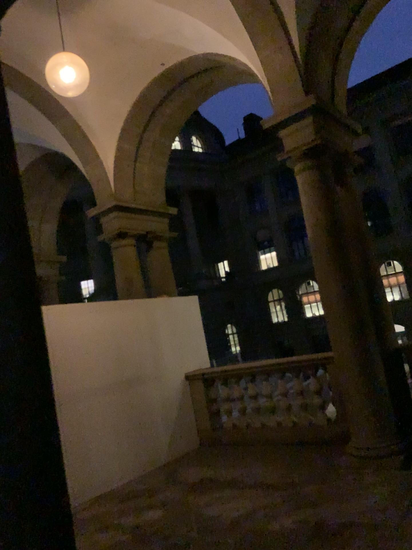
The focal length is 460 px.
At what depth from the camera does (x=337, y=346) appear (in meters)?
4.41

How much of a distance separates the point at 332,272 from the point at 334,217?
1.88ft

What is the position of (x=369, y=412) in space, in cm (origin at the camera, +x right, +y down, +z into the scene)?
(152, 133, 426)

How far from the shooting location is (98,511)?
14.0 ft

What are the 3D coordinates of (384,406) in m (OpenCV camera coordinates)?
(1.65, 1.26, 4.23)

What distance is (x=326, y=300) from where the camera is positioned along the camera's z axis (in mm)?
4496

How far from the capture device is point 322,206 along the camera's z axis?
15.1 feet

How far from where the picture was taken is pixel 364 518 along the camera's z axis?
10.5 feet

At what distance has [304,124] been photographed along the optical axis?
15.2ft

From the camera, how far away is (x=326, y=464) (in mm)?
4328

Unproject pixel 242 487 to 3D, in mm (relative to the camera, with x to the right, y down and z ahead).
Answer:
(342, 1994, 4195)

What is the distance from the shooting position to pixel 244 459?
4.99 m

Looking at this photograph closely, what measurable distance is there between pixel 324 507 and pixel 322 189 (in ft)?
9.35

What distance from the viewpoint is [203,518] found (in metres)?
3.70
